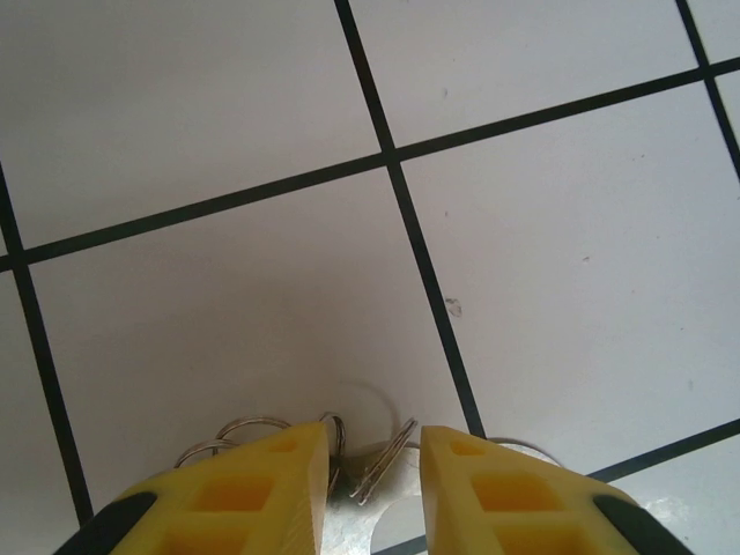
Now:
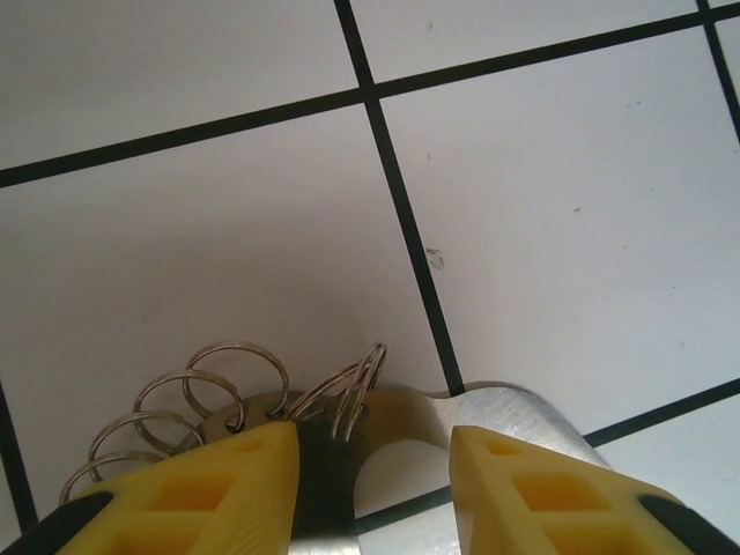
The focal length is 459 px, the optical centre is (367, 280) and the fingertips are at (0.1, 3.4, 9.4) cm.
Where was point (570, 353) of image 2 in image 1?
[582, 394]
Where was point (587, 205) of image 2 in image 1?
[597, 253]
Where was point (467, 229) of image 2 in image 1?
[483, 279]
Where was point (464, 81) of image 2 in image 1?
[478, 142]
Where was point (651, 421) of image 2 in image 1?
[663, 457]
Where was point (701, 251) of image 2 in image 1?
[705, 294]
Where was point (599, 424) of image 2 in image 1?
[611, 461]
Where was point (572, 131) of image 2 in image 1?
[580, 184]
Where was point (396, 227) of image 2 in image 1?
[417, 281]
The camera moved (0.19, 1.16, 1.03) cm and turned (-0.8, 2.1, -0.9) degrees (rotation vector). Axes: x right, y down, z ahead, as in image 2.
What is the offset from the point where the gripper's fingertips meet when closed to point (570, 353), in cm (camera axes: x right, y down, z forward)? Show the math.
Same point in image 1: (582, 394)
Lens distortion: small
With the camera's turn undone = (582, 394) rotated by (0.8, -2.1, 0.9) degrees = (559, 389)
Shift in y = 389 - 353 = 36 px
Pixels from centre = 389 - 280 = 109 px
Depth = (focal length × move down - pixels from centre × move ahead) / shift = (459 × 1.16 - 109 × 1.03) / 36 = (532.44 - 112.27) / 36 = 420.17 / 36 = 11.7 cm
Right of the camera = (x - centre x) × depth / focal length = (570 - 367) × 11.7 / 459 = 5.2 cm
Down from the camera = (y - centre y) × depth / focal length = (353 - 280) × 11.7 / 459 = 1.9 cm
From the fingertips = (right, down, depth) - fingertips = (5.2, 1.9, 11.7) - (0.1, 3.4, 9.4) = (5.1, -1.5, 2.3) cm
If I closed now, would that point be between the fingertips? no
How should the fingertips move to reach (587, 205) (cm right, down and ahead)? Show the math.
Same point in image 1: (597, 253)
Lens distortion: small
With the camera's turn undone = (597, 253) rotated by (0.8, -2.1, 0.9) degrees = (577, 251)
Shift in y = 251 - 205 = 46 px
Pixels from centre = 251 - 280 = -29 px
Depth = (focal length × move down - pixels from centre × move ahead) / shift = (459 × 1.16 - (-29) × 1.03) / 46 = (532.44 - (-29.87)) / 46 = 562.31 / 46 = 12.2 cm
Right of the camera = (x - centre x) × depth / focal length = (587 - 367) × 12.2 / 459 = 5.8 cm
Down from the camera = (y - centre y) × depth / focal length = (205 - 280) × 12.2 / 459 = -2.0 cm
From the fingertips = (right, down, depth) - fingertips = (5.8, -2.0, 12.2) - (0.1, 3.4, 9.4) = (5.7, -5.4, 2.8) cm
If I closed now, would that point be between the fingertips? no
